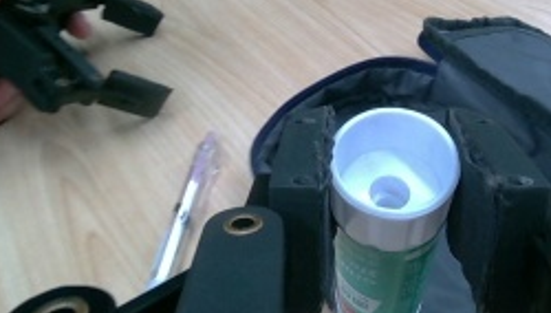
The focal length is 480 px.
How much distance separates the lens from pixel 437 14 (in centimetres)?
34.6

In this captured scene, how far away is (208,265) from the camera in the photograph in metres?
0.064

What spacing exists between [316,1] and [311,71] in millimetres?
88

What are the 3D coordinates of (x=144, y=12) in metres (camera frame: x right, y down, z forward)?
(-0.098, -0.110, 0.376)

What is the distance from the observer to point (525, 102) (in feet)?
0.702

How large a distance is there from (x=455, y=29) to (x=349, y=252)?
0.746 feet

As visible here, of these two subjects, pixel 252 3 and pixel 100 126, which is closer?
pixel 100 126

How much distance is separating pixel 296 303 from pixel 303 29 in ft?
1.005

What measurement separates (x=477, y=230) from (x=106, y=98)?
26.2cm

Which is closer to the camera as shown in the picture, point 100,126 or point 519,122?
point 519,122

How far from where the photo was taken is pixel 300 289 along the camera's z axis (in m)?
0.080

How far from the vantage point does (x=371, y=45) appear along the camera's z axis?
1.101 feet

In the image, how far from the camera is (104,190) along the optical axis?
29.7 cm

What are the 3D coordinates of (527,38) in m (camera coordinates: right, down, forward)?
(0.154, -0.071, 0.268)

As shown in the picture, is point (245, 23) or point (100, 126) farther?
point (245, 23)

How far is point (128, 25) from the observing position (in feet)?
1.252

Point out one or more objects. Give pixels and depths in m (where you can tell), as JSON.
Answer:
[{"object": "clear pen", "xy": [184, 206]}, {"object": "white glue stick", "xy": [391, 263], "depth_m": 0.091}]

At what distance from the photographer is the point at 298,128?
3.64 inches
